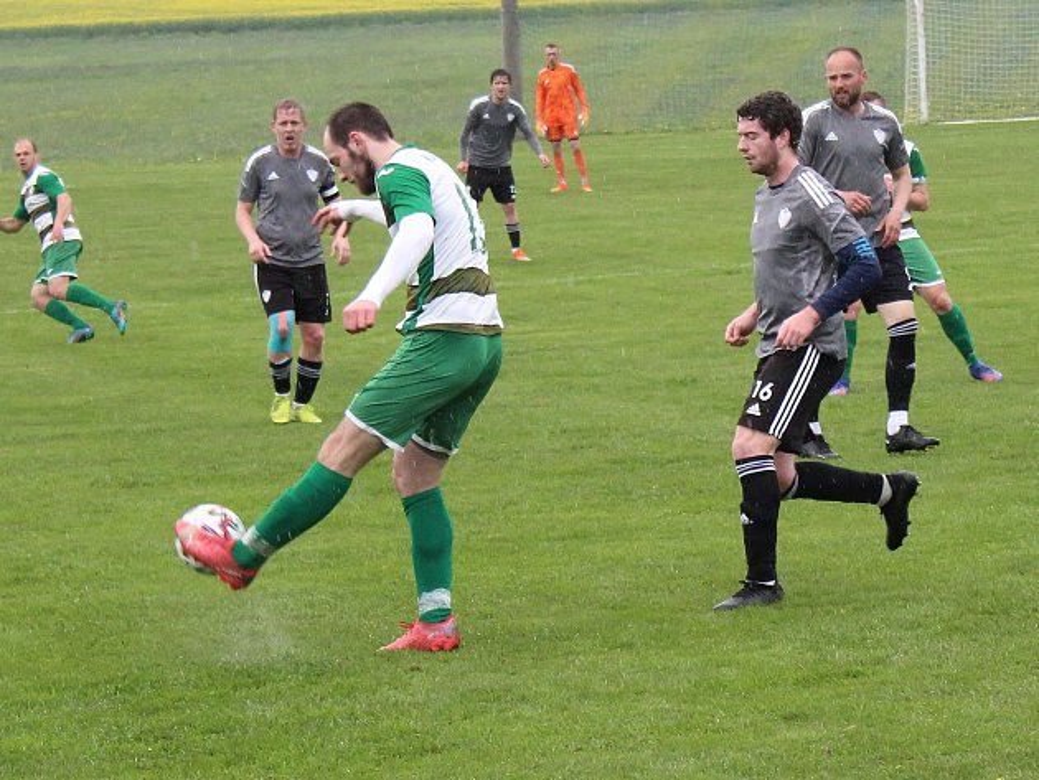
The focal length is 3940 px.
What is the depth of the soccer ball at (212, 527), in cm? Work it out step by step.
Edges: (229, 508), (184, 563)
Actual span ≈ 28.5 cm
Span in pixels = √((229 - 184)² + (563 - 508)²) = 71 px
Distance from the camera = focal length · actual span / span in pixels = 3940 · 28.5 / 71 = 1581.5 cm
